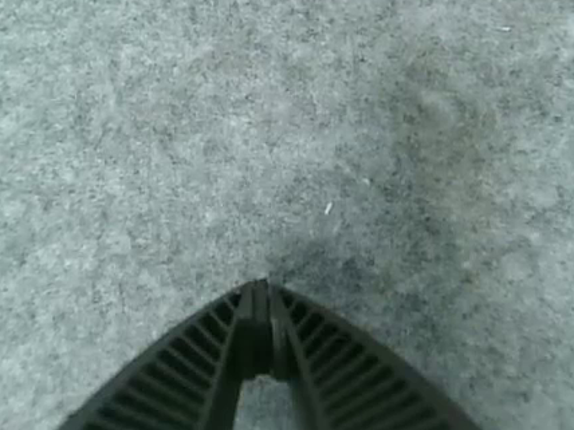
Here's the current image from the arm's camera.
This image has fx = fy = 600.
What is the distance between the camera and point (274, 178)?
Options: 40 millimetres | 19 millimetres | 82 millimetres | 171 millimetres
171 millimetres
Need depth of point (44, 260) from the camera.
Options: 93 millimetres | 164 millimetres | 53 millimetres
164 millimetres
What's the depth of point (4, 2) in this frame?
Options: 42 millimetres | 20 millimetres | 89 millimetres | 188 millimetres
188 millimetres
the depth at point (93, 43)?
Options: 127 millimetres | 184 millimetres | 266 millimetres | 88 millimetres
184 millimetres
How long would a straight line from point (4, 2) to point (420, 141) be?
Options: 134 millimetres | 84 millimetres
134 millimetres
